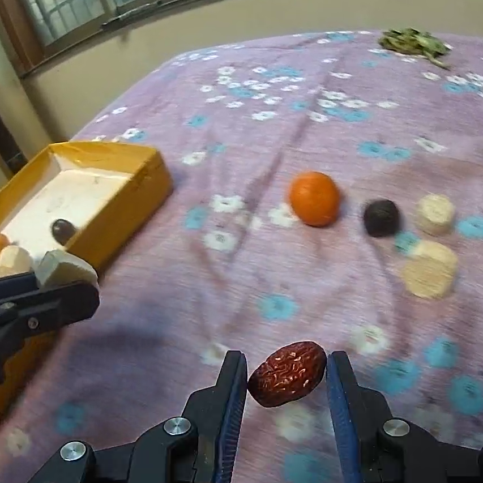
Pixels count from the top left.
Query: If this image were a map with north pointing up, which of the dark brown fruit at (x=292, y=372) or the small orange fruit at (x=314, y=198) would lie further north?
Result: the small orange fruit
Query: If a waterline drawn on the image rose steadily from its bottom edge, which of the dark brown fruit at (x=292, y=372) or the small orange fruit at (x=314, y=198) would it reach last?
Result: the small orange fruit
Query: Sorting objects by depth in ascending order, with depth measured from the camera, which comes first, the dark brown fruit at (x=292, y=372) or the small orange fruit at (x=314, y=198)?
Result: the dark brown fruit
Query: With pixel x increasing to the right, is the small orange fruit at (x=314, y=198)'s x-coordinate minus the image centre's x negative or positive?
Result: positive
